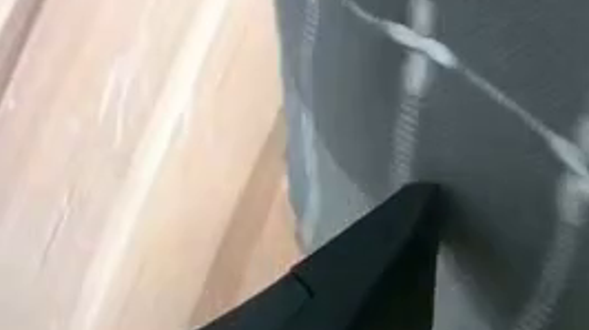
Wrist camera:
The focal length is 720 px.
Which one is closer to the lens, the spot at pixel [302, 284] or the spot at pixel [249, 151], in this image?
The spot at pixel [302, 284]

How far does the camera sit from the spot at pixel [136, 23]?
277 millimetres

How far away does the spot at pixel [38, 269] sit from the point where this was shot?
271 millimetres

